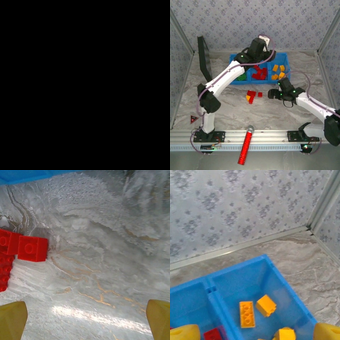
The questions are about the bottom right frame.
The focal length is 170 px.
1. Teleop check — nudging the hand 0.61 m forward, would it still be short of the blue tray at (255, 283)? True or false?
false
